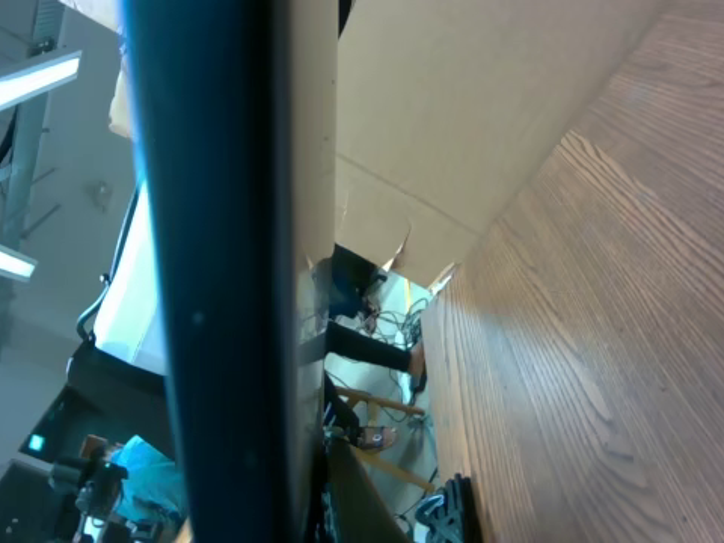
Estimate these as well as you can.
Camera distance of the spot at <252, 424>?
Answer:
5.0 cm, roughly.
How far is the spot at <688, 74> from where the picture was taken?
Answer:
About 61.5 cm from the camera.
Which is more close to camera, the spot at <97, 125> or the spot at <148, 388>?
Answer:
It looks like the spot at <148, 388> is nearer.
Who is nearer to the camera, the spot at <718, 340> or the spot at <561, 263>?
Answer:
the spot at <718, 340>
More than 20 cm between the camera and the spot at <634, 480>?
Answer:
yep
